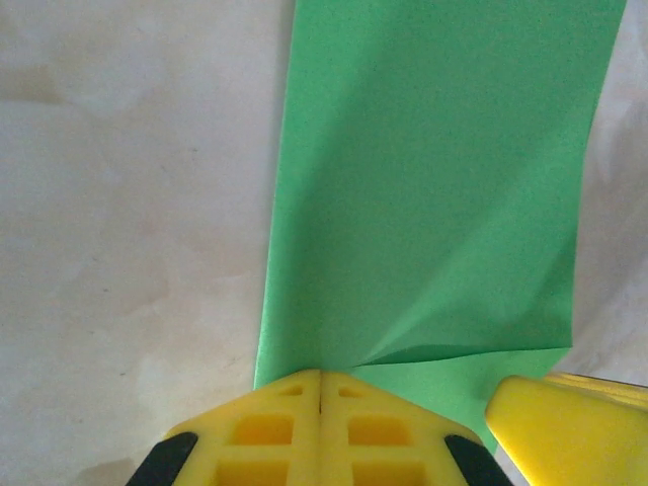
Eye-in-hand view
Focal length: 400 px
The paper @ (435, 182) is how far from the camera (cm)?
9 centimeters.
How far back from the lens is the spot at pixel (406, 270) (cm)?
10 centimeters.
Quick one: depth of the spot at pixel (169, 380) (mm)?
76 millimeters.
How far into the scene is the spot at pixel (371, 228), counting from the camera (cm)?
9 centimeters.
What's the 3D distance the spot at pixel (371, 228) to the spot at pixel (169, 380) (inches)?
2 inches.
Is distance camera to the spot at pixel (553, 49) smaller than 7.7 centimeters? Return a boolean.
False
